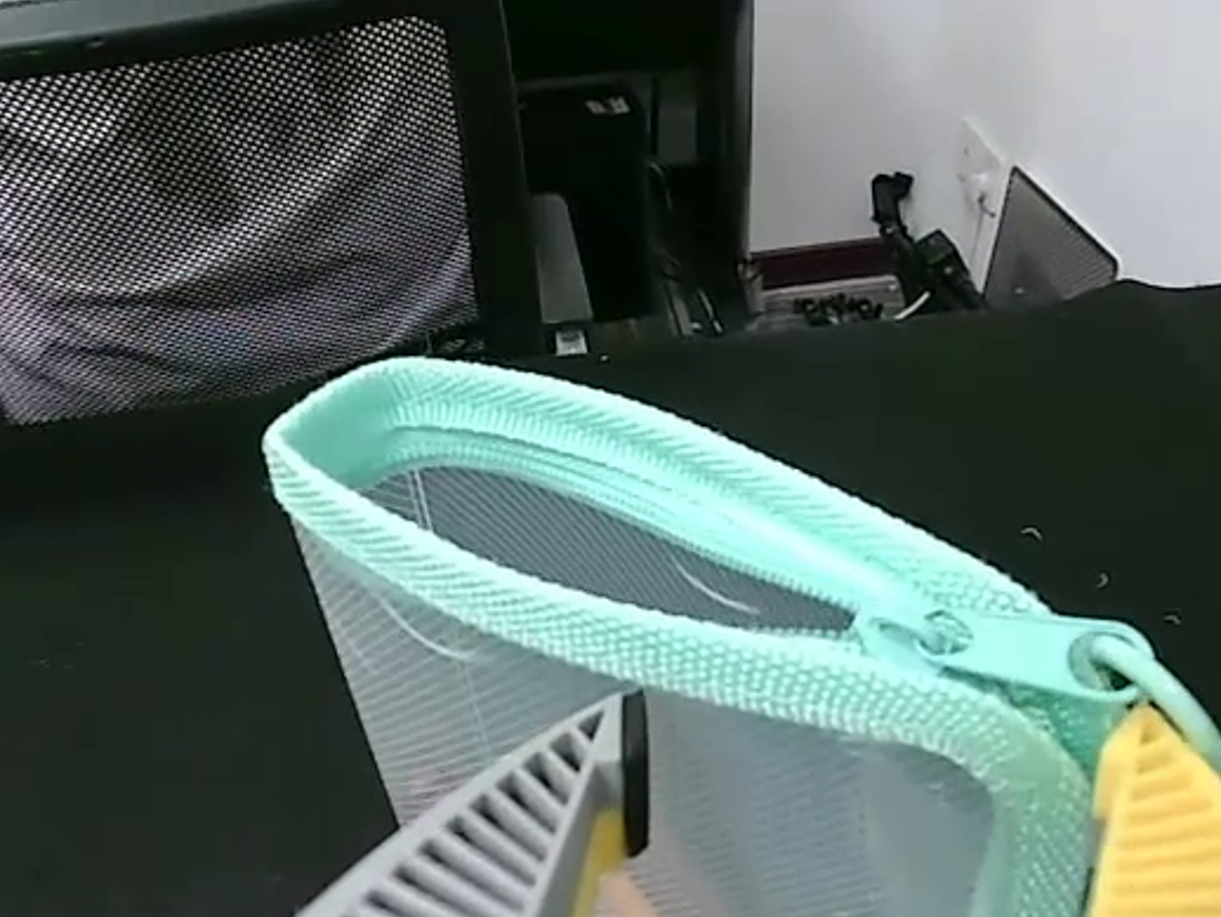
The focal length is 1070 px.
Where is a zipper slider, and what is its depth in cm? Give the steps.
Pixel: (1035, 651)
Edge pixels: (857, 620), (1099, 660)
Size in the image = √((1099 − 857)² + (660 − 620)²) = 245 px
Physical size ≈ 2.6 cm
Distance from the camera = focal length × physical size / size in the image = 1070 × 2.6 / 245 = 11.4 cm
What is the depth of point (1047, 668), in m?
0.113
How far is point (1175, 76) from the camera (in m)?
1.148
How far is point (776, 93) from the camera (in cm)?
161.9
